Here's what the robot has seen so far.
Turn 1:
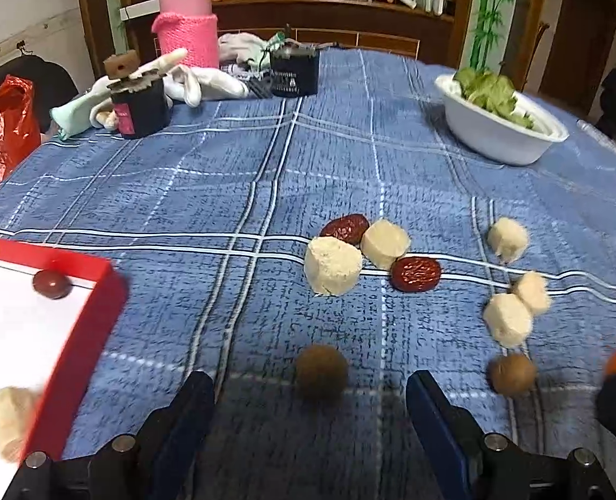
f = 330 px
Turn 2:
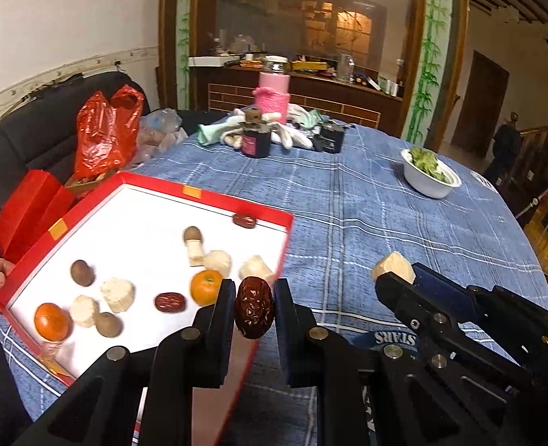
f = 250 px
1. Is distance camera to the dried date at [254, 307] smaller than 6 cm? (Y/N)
N
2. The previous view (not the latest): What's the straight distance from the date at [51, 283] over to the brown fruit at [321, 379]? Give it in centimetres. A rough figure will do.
16 cm
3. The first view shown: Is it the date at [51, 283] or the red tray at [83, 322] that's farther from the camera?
The date
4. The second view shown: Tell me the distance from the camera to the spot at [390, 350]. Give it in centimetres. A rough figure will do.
7 cm
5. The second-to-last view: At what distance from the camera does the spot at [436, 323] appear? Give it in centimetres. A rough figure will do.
16 cm
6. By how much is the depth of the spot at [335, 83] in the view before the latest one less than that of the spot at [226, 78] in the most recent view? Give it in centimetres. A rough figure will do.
82 cm
